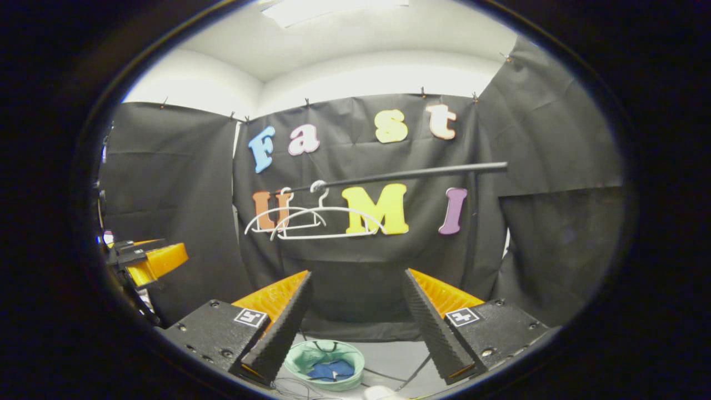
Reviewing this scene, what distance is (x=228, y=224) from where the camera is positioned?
90.8 cm

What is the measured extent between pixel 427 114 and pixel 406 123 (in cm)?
17.1

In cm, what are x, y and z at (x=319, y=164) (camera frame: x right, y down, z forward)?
(-21.2, -25.9, 97.5)

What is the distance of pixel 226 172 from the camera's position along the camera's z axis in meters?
0.917

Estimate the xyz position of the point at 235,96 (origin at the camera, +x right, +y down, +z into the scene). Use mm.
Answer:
(-1313, -1334, 1248)

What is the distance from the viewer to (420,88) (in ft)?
3.404

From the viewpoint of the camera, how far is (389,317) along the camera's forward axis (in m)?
0.962

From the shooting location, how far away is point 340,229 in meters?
0.966

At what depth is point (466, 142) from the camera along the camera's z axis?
0.876m

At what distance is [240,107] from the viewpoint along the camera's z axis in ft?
4.174

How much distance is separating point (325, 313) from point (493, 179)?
1426 mm

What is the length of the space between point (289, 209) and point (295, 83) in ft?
4.713

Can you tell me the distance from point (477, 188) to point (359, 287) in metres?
0.967

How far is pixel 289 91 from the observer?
4.213 ft

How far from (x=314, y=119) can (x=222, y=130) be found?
707 millimetres

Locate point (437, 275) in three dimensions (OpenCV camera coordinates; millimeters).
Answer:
(495, 488, 927)

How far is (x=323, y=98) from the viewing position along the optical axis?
119.6 cm

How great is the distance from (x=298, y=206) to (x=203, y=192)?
725 millimetres
